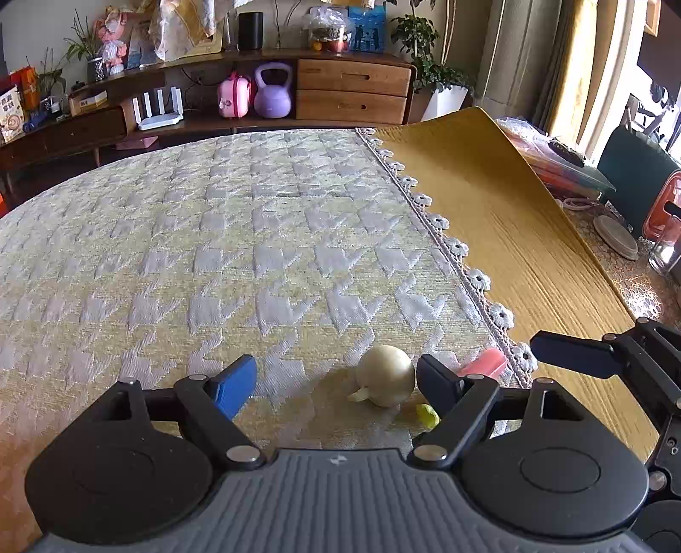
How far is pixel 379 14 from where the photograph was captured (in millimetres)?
1186

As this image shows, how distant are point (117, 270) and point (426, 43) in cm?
159.1

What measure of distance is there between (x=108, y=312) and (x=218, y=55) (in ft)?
4.96

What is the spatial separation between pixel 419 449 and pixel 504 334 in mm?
156

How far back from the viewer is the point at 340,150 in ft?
1.15

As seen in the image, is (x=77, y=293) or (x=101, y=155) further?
(x=101, y=155)

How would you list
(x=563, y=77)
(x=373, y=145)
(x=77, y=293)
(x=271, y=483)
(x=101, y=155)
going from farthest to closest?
(x=101, y=155), (x=563, y=77), (x=373, y=145), (x=77, y=293), (x=271, y=483)

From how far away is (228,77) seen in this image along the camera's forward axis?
3.855 ft

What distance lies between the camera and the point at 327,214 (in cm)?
25.8

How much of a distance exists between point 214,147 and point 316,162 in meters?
0.13

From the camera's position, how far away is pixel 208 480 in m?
0.05

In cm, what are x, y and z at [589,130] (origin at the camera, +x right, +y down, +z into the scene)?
(115.9, -68.9, 103.5)

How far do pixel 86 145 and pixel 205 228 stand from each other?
1.61 m

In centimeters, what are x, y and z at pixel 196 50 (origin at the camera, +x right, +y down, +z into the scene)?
(-69.0, -110.1, 114.1)

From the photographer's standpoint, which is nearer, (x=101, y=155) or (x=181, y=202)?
(x=181, y=202)

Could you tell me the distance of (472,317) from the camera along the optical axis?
0.20 metres

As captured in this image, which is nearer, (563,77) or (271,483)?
(271,483)

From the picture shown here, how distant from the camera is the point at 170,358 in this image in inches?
6.10

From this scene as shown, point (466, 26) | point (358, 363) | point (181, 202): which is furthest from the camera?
point (466, 26)

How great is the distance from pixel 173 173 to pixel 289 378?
0.26 m

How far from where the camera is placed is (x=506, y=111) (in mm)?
1247

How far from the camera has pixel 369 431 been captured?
0.14 m

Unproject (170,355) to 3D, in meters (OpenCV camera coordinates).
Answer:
(-0.095, 0.044, 0.156)
